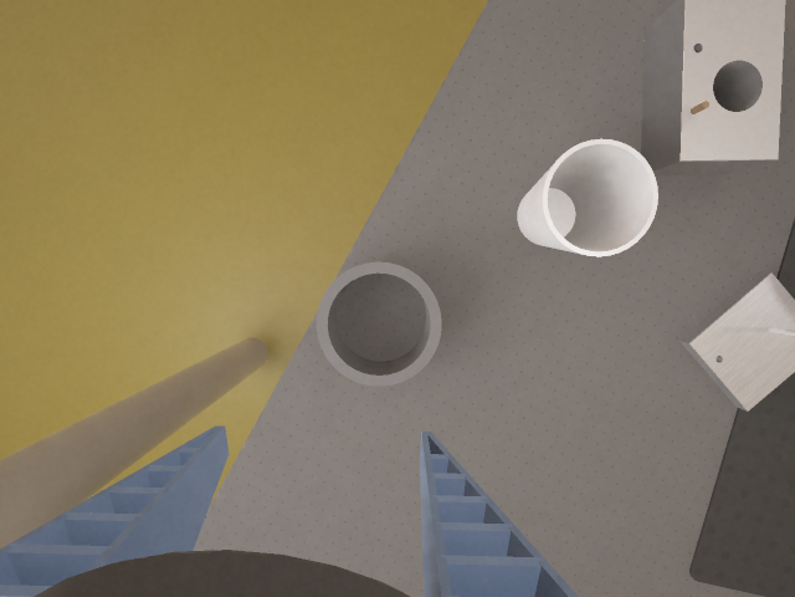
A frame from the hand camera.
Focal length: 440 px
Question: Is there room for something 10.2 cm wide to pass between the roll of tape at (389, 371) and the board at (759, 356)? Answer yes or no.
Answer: Yes

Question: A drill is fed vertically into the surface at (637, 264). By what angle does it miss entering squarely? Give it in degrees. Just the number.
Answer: 0

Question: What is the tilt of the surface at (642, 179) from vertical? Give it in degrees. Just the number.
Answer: 7

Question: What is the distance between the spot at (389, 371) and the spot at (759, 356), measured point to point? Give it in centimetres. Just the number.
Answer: 30.5

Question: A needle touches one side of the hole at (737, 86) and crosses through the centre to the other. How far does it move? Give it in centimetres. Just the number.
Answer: 3.5

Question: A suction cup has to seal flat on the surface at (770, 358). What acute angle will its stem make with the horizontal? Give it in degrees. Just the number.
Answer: 90

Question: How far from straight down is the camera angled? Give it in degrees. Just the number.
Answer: 4

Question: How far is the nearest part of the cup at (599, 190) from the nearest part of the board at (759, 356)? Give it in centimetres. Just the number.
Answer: 12.8

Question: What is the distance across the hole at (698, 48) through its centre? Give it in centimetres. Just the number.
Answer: 0.6

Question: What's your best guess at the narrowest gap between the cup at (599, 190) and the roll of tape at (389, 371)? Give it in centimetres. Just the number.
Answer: 8.5

